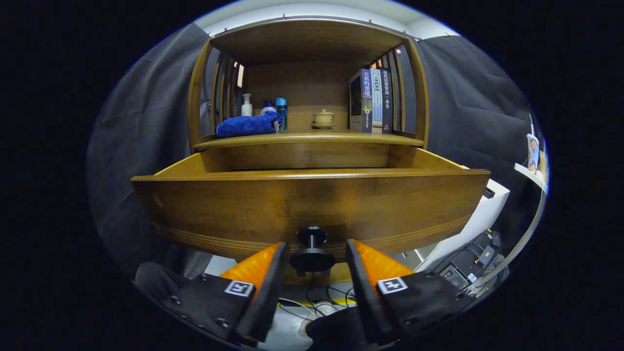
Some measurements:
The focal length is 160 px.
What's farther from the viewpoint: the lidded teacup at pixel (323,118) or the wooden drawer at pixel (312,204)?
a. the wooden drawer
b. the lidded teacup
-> b.
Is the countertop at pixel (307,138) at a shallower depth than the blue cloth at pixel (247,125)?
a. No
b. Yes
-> b.
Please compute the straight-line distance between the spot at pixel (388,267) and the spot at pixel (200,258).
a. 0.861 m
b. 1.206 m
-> b.
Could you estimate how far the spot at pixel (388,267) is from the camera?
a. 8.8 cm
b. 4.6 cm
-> a.
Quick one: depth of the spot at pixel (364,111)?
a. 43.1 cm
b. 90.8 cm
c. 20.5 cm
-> a.
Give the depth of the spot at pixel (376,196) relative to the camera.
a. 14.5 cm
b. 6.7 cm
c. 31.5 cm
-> a.
